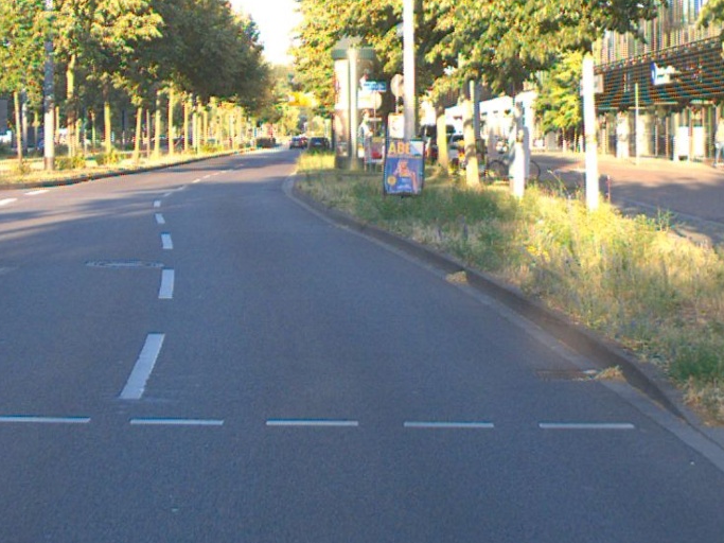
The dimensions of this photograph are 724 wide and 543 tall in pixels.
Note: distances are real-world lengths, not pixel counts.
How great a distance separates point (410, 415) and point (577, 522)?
2.50 metres

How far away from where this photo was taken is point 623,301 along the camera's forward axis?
44.7 feet

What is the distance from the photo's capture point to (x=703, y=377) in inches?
384

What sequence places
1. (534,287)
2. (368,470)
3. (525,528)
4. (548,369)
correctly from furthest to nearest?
(534,287), (548,369), (368,470), (525,528)

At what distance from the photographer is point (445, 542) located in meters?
6.46

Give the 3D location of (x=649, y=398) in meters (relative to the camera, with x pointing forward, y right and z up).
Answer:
(9.95, 1.65, -0.69)

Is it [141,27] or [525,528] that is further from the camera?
[141,27]

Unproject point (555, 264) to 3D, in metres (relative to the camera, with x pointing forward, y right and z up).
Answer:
(14.82, 1.67, 0.06)

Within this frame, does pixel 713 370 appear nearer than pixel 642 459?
No

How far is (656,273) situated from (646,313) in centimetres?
446

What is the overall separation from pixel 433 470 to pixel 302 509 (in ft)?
2.81

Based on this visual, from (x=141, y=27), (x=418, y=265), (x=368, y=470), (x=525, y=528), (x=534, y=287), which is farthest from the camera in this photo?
(x=141, y=27)

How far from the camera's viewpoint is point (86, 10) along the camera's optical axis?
58.2m

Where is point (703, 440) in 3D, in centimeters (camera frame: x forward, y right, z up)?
(855, 168, -79)

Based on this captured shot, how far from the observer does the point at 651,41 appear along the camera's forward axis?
2184cm

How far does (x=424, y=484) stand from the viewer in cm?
746

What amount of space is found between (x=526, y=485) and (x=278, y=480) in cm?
107

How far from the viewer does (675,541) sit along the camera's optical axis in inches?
256

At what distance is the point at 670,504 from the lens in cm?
710

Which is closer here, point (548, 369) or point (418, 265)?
point (548, 369)

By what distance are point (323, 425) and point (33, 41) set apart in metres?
40.7

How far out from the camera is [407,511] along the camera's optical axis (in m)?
7.04

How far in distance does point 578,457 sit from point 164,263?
38.7ft
